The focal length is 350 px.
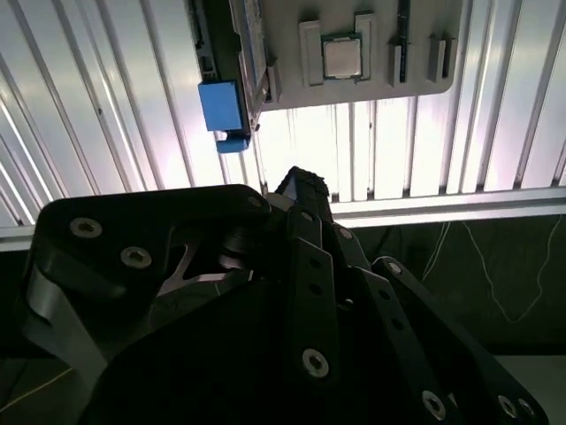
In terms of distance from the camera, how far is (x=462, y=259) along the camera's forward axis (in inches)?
58.34

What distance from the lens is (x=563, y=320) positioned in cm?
164.7

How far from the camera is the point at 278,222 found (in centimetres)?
11.9

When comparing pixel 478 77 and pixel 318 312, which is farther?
pixel 478 77

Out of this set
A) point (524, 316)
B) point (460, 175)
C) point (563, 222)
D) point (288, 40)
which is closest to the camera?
point (288, 40)

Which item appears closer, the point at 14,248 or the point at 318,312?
the point at 318,312

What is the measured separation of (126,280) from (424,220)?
0.397 metres

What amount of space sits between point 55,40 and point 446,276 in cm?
159.3

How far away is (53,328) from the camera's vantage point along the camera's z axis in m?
0.076

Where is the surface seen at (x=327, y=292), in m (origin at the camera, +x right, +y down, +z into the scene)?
(0.011, 0.020, 0.086)

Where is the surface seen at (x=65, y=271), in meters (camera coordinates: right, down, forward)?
(-0.042, 0.012, 0.068)

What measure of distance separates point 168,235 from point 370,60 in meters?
0.287

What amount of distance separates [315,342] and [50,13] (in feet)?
1.279

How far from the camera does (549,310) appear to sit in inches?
63.49

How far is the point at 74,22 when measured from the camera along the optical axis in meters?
0.320

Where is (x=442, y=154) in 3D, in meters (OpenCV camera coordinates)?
(0.171, -0.060, 0.371)

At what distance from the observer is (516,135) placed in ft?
1.166

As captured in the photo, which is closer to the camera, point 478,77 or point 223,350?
point 223,350

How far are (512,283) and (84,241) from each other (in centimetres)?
184.3

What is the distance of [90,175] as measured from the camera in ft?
1.338

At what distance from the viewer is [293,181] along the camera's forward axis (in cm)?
15.7

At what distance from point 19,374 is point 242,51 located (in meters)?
2.374

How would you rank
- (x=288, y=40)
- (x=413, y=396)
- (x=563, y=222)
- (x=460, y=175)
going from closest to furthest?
1. (x=413, y=396)
2. (x=288, y=40)
3. (x=460, y=175)
4. (x=563, y=222)
